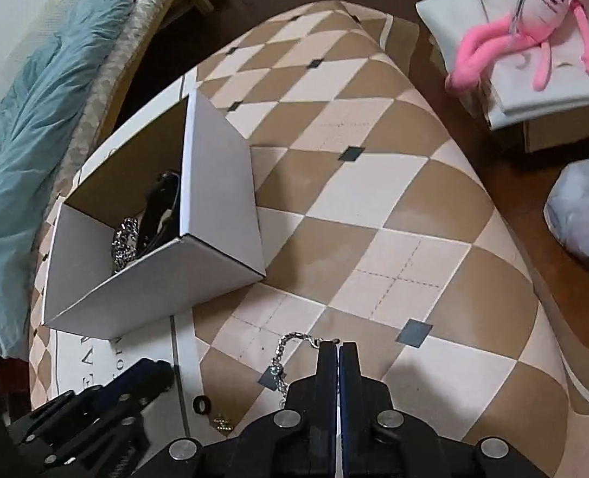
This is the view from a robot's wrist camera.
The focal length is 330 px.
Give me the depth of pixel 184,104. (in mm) 211 millimeters
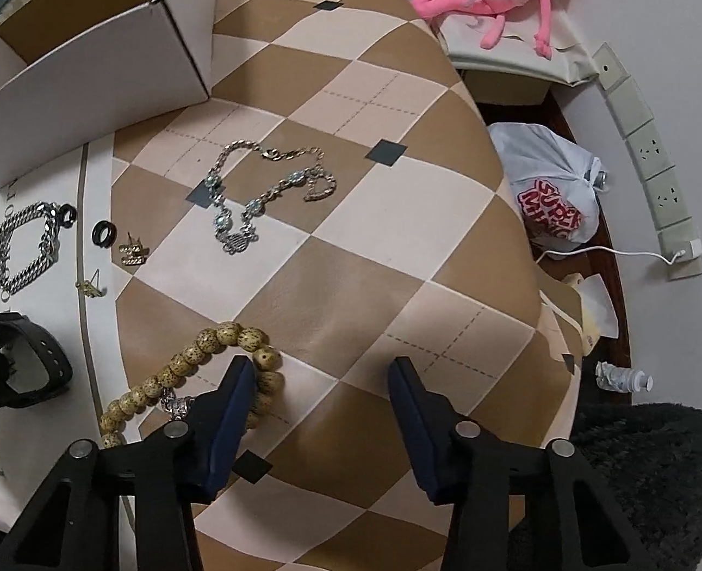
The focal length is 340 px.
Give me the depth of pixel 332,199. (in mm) 136 millimeters
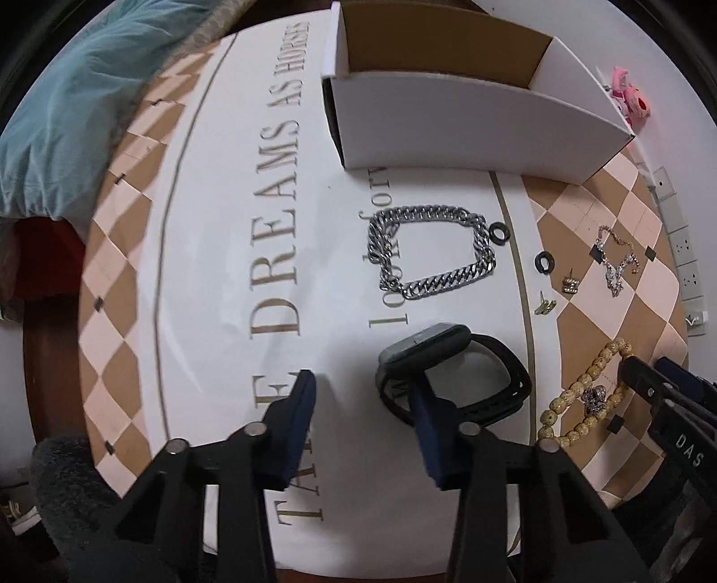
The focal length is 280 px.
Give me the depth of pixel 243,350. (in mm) 137 millimeters
